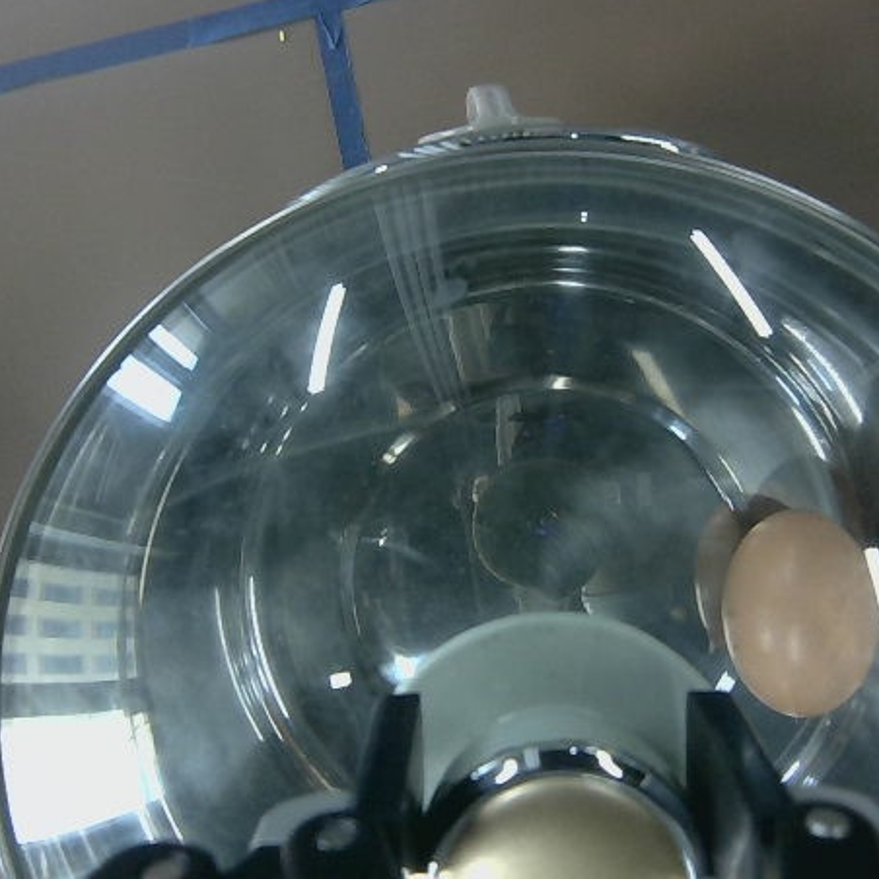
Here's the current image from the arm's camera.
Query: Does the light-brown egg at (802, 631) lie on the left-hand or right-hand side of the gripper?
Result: right
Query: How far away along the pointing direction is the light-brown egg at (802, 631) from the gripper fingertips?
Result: 3.5 inches
